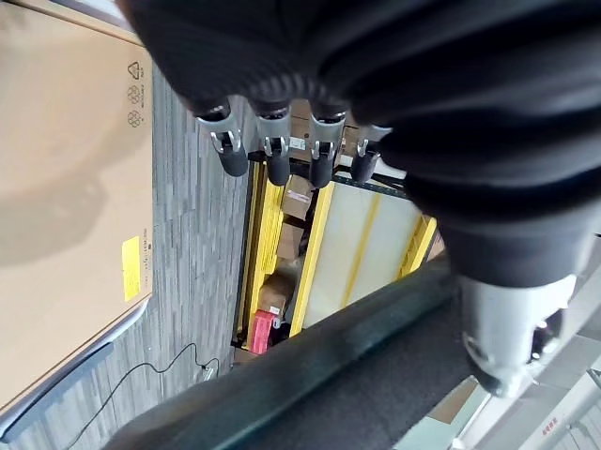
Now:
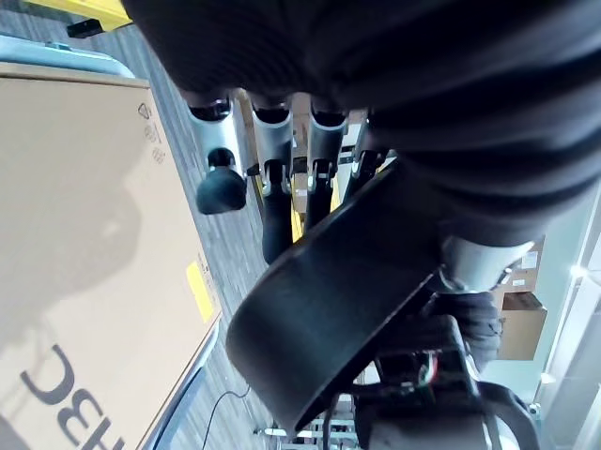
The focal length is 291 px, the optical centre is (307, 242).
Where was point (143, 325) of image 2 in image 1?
[47, 289]
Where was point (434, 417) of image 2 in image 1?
out of view
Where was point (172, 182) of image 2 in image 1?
[141, 151]
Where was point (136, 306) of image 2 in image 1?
[47, 267]
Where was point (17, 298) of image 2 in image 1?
out of view
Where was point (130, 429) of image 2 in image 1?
out of view
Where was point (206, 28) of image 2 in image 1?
on the gripper
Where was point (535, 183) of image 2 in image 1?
on the gripper
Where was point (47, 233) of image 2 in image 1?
out of view
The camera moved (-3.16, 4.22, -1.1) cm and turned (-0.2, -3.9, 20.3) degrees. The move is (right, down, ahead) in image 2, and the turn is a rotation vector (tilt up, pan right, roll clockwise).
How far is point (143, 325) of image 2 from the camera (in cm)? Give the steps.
Match in image 1: (47, 289)
Lens distortion: small
Corrected for the turn = (47, 289) rotated by (0.2, 3.9, -20.3) degrees = (110, 365)
Parallax in y = 365 − 325 = 40 px
Pixels from centre = 365 − 242 = 123 px
Depth = (focal length × move down − pixels from centre × move ahead) ÷ parallax = (291 × 4.22 − 123 × (-1.1)) ÷ 40 = (1228.02 − (-135.3)) ÷ 40 = 1363.32 ÷ 40 = 34.1 cm
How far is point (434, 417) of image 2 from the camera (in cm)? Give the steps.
Match in image 1: out of view, so can't triangulate
Estimated depth ≈ 14.3 cm
